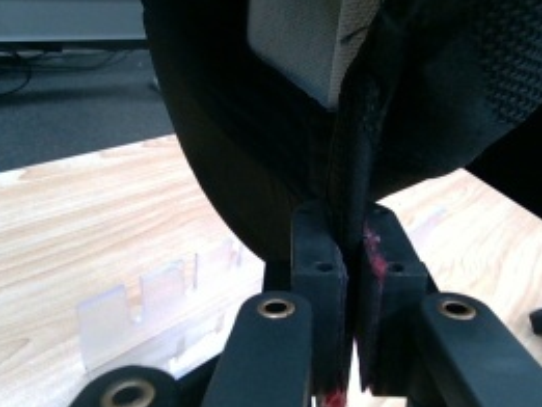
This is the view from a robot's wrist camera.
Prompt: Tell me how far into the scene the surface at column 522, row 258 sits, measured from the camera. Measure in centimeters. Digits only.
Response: 46.5

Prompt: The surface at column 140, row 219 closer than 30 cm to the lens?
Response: nope

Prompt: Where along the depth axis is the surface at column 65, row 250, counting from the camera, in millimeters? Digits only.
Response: 355

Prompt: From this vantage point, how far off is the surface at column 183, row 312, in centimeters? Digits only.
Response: 31.8

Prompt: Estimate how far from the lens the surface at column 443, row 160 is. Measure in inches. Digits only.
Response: 3.5

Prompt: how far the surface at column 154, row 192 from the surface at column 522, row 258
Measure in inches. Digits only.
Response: 15.2

